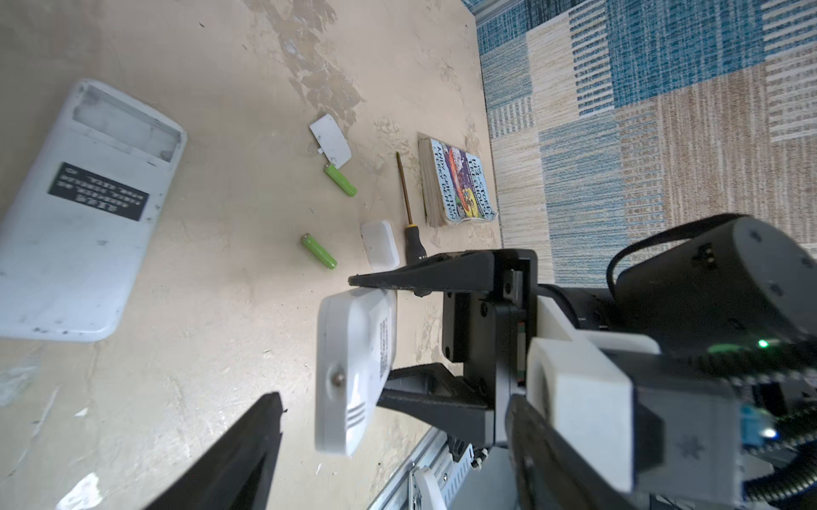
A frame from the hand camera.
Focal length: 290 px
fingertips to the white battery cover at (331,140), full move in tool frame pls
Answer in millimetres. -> Left 61 millimetres, up 45 millimetres and forward 260 millimetres
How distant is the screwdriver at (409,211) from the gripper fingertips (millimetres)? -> Around 325 millimetres
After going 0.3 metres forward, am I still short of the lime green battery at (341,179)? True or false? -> False
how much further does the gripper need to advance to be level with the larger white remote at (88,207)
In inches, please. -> Around 3.4 inches
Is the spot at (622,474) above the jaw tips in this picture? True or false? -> False
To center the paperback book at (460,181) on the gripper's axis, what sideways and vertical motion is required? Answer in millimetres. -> Right 123 millimetres and down 39 millimetres
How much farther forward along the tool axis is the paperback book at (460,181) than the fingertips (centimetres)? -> Around 42.7 centimetres
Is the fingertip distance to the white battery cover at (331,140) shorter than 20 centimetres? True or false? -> False
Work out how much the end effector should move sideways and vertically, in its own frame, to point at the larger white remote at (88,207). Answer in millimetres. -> Left 162 millimetres and up 36 millimetres
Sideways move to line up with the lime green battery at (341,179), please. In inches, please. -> Left 2.0 inches
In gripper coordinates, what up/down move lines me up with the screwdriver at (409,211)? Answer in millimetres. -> Down 52 millimetres
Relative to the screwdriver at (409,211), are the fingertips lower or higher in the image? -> Lower
